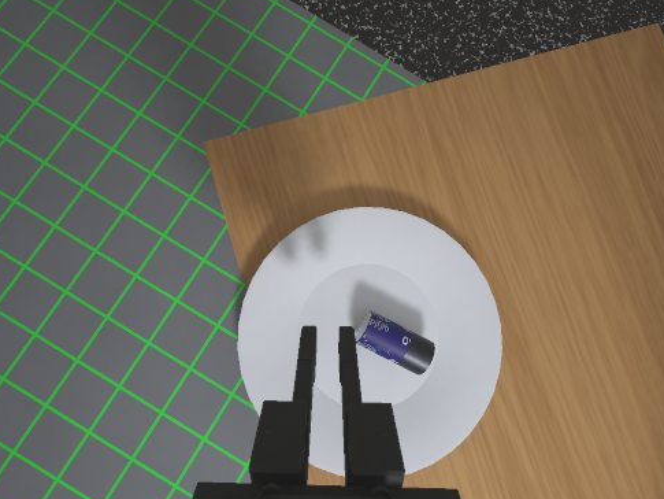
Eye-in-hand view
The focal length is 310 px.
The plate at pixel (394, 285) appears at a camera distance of 9.6 inches.
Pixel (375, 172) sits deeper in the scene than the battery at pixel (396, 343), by 2.1 inches.
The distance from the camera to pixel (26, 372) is 8.4 inches.
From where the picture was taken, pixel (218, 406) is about 8.7 inches away.
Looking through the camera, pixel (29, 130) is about 9.6 inches away.
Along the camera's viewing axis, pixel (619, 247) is 10.8 inches out.
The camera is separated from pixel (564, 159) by 11.2 inches.
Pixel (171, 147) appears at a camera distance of 10.0 inches.
